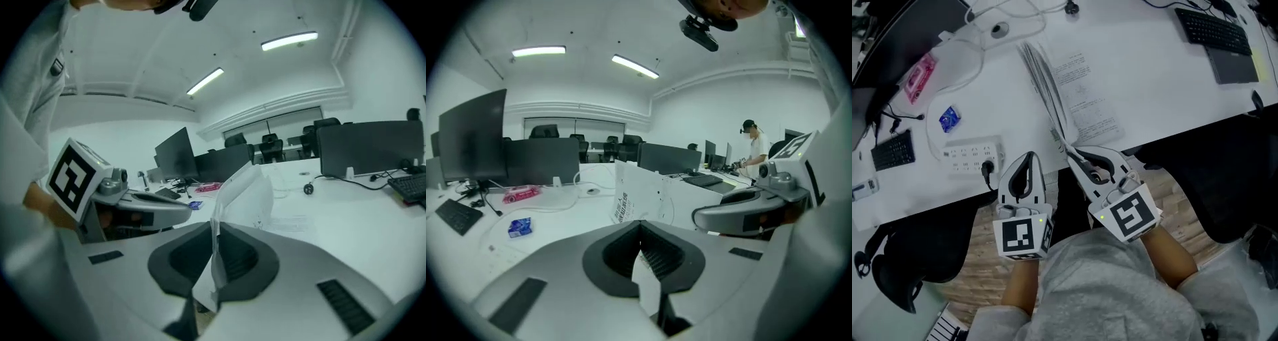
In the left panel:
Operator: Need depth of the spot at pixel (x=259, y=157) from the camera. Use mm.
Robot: I'd say 2961 millimeters.
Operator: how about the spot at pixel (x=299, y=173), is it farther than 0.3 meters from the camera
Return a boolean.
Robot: True
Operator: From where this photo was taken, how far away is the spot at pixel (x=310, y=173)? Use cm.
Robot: Approximately 49.9 centimeters.
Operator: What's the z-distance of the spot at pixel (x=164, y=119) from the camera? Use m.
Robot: Around 3.206 meters.
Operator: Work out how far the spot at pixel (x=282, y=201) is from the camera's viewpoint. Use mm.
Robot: Roughly 350 millimeters from the viewpoint.
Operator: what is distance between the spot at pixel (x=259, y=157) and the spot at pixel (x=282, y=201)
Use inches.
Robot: ~113.9 inches
